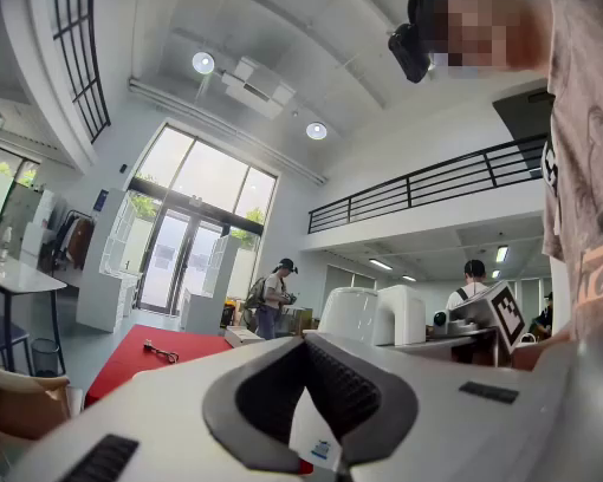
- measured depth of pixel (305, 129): 4.62 m
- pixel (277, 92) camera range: 3.13 m
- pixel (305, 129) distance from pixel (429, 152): 3.25 m
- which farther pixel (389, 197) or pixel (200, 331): Pixel (389, 197)
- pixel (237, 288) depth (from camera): 3.83 m
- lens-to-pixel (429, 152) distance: 2.87 m
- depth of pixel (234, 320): 3.18 m
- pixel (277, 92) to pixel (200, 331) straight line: 4.70 m
